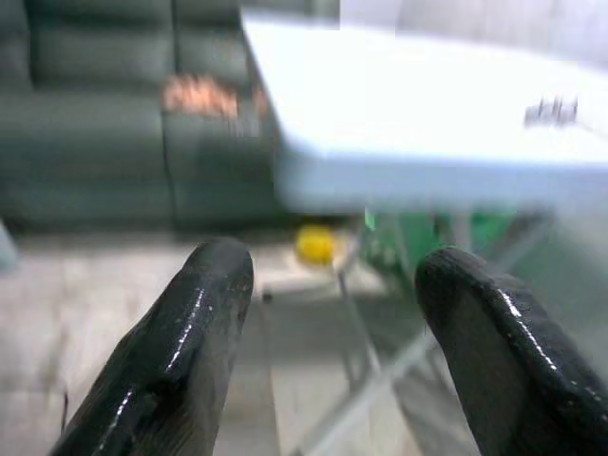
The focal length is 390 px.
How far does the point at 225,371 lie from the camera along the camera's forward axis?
0.266ft

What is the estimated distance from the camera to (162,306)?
6.8 cm

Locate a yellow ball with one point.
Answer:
[316,245]

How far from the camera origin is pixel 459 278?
0.083 m

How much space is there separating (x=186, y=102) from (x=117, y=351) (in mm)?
1243

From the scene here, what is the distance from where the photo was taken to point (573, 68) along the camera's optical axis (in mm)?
778

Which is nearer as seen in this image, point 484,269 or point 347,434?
point 484,269

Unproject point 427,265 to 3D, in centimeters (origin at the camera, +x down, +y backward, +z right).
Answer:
(1.0, -9.8, 3.0)

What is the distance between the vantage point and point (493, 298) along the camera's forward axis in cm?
7.2

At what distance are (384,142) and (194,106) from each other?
105.8 centimetres

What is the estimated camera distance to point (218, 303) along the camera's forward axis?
0.071 meters

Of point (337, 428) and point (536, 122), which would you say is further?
point (337, 428)

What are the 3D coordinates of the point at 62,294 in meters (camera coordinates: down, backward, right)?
(0.190, -1.067, -0.683)

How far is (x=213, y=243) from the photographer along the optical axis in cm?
9.6

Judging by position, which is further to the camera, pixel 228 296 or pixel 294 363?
pixel 294 363

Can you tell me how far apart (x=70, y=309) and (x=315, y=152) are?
3.434ft

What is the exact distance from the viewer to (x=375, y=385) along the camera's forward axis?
80.8 cm

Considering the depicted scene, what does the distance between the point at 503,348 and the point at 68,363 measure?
3.491 feet
